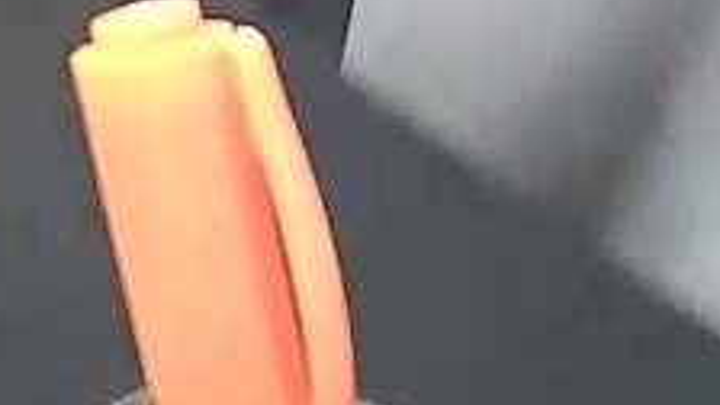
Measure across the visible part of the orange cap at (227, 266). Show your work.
Physical size ≈ 1.8 cm
Edges: (127, 294), (328, 240)
Size in pixels = √((328 - 127)² + (294 - 240)²) = 208 px
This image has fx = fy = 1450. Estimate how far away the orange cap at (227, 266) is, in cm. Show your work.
Distance from the camera = focal length · physical size / size in pixels = 1450 · 1.8 / 208 = 12.5 cm
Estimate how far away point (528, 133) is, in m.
0.714
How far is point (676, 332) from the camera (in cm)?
50.4
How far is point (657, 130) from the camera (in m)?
0.694
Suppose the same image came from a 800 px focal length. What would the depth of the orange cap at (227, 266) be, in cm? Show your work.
Distance from the camera = focal length · physical size / size in pixels = 800 · 1.8 / 208 = 6.9 cm
